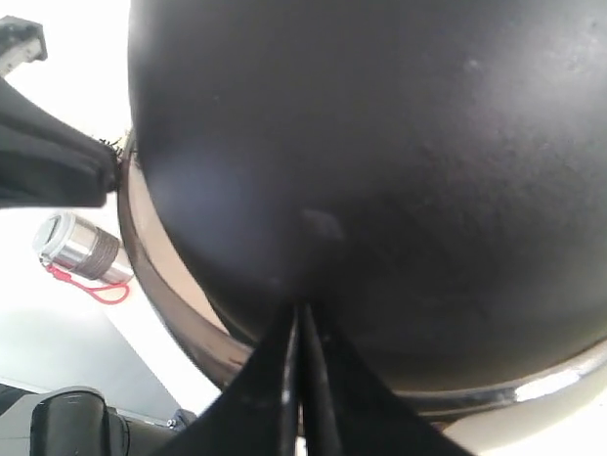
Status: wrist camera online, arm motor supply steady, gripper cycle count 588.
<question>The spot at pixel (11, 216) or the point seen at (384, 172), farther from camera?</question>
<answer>Probably the spot at pixel (11, 216).</answer>
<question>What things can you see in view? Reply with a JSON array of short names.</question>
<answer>["large black rounded object with a rim", "silver tumbler with a dark band", "red cord", "black gripper fingers", "black object in the lower left corner"]</answer>
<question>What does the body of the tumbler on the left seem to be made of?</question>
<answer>It seems to be made of metal, probably stainless steel.</answer>
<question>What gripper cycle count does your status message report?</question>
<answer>The status message reports a gripper cycle count of 588.</answer>
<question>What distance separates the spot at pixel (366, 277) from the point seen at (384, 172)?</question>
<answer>Straight line: 1.0 inches.</answer>
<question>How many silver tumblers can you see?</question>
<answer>Just one.</answer>
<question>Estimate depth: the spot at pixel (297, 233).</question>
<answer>Estimated at 4.6 inches.</answer>
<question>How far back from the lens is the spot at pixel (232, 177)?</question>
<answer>Its depth is about 4.7 inches.</answer>
